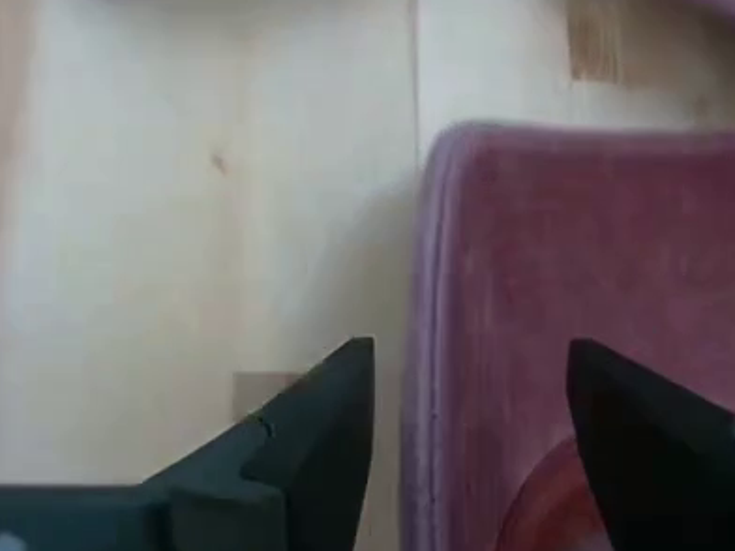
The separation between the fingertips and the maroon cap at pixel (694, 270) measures 75 millimeters.
